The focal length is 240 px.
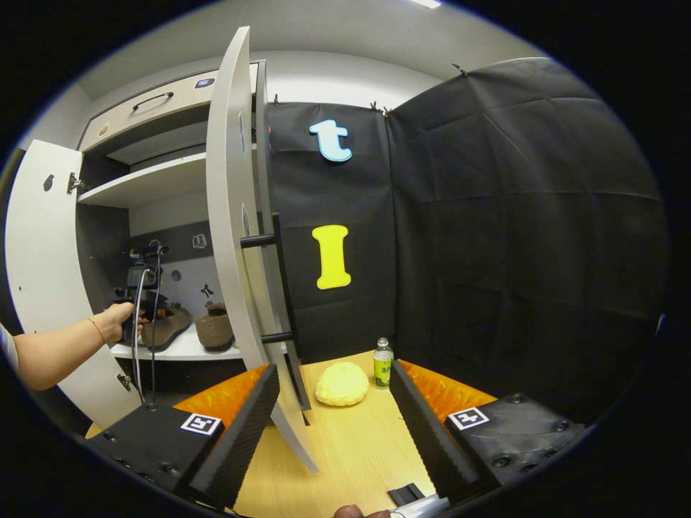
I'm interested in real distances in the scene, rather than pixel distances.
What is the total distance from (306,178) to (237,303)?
3.290 feet

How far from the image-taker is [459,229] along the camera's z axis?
845 millimetres

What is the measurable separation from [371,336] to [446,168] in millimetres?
1024

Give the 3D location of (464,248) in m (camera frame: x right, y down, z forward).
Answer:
(0.475, -0.049, 0.833)

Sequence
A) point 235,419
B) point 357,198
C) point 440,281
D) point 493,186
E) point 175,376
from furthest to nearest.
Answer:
point 357,198 > point 440,281 > point 493,186 > point 175,376 > point 235,419

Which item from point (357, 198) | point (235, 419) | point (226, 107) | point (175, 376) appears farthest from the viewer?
point (357, 198)

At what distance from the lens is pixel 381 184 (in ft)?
3.818

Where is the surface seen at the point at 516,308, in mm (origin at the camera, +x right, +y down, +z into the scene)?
(606, 189, 633)

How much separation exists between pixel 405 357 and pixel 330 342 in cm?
46.4

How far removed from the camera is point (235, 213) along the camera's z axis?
0.526 feet

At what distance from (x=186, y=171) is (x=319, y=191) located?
2.339 feet

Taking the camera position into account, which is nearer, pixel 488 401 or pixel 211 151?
pixel 488 401

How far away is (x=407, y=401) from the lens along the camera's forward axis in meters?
0.098

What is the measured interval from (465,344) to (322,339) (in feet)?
2.271

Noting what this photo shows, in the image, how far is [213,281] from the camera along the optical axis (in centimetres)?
63.3

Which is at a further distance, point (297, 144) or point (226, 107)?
point (297, 144)

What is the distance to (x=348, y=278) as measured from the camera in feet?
3.716

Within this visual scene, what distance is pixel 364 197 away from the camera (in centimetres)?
113.4

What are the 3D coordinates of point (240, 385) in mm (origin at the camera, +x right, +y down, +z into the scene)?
(-57, 81, 101)

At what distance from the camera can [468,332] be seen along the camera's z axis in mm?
825

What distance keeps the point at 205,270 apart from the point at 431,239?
35.91 inches

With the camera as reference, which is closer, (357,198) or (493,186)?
(493,186)

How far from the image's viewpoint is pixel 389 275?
121.4cm
